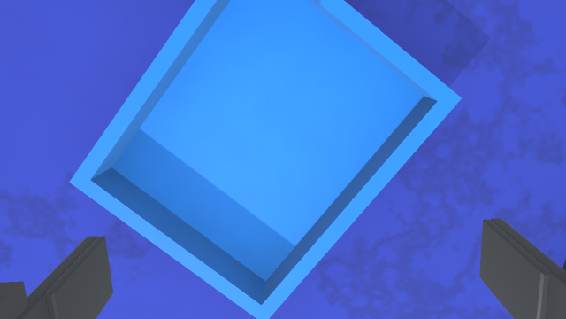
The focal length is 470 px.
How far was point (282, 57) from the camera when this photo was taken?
0.230 m

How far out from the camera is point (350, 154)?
0.239 metres

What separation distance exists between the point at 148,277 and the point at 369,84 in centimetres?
15.9

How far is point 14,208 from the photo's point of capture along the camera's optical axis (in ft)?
0.847

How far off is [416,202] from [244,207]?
0.293 feet

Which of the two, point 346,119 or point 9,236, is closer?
point 346,119

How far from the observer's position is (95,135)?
0.247 metres

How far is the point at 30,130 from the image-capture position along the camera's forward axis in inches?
9.76

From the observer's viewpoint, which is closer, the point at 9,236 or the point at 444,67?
the point at 444,67

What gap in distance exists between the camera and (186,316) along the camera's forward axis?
0.878ft

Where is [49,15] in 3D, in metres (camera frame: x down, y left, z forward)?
(-0.071, 0.115, 0.234)

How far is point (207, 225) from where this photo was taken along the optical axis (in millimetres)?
251

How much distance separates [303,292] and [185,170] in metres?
0.093

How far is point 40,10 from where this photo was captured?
23.4cm

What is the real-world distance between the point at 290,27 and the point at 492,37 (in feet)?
0.317

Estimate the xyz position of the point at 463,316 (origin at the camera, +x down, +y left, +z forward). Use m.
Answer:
(0.086, -0.099, 0.259)
